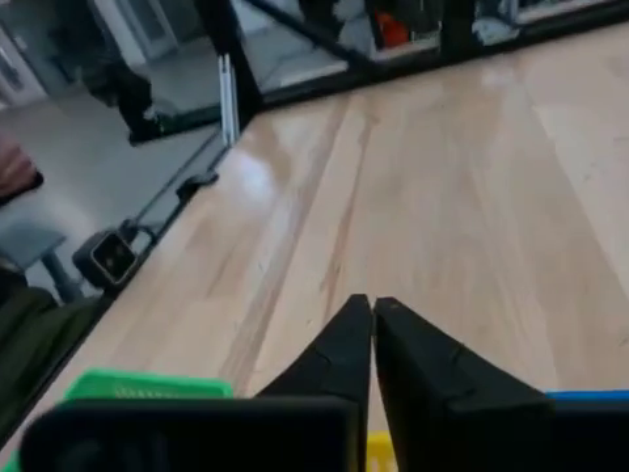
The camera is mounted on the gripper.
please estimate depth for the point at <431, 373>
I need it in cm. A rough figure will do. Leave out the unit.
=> 6
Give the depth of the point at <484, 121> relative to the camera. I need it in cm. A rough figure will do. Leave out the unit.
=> 47
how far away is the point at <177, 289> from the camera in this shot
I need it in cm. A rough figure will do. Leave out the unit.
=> 40
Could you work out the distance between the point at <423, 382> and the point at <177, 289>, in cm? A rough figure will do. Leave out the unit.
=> 37
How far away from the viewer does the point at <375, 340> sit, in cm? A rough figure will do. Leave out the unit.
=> 9
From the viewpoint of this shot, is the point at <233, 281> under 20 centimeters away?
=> no
